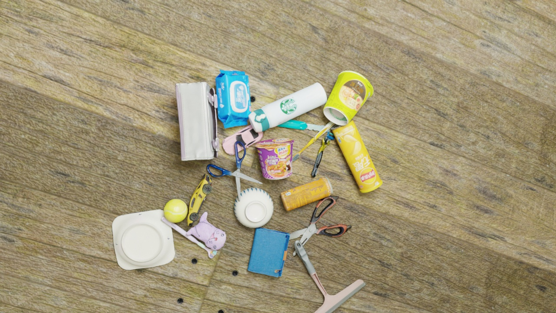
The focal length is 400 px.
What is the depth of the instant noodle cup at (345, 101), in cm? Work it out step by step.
Edge pixels: (363, 75), (327, 119)
Real size across the line of sight ≈ 15.6 cm
Size in the image = √((363 - 327)² + (119 - 75)²) = 57 px
Depth = focal length × real size / size in the image = 400 × 15.6 / 57 = 109.5 cm
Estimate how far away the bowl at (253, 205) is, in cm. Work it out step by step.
Edge pixels: (254, 187), (254, 228)
Real size across the line of sight ≈ 11.6 cm
Size in the image = 228 - 187 = 41 px
Depth = focal length × real size / size in the image = 400 × 11.6 / 41 = 113.2 cm
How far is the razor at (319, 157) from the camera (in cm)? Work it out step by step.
Edge pixels: (332, 133), (311, 175)
Real size across the line of sight ≈ 14.2 cm
Size in the image = √((332 - 311)² + (175 - 133)²) = 47 px
Depth = focal length × real size / size in the image = 400 × 14.2 / 47 = 120.9 cm
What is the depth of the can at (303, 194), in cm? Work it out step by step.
Edge pixels: (282, 202), (331, 184)
Real size across the line of sight ≈ 15.1 cm
Size in the image = √((331 - 282)² + (202 - 184)²) = 52 px
Depth = focal length × real size / size in the image = 400 × 15.1 / 52 = 116.2 cm
